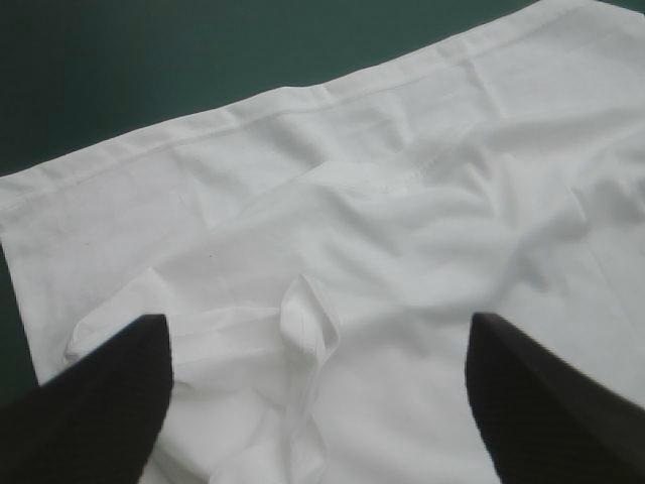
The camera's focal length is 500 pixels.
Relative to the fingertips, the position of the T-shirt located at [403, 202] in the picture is higher.
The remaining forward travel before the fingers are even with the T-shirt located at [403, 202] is 245 mm.
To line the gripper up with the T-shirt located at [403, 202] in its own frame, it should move 63 mm right and 48 mm down.
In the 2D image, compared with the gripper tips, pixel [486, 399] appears lower.
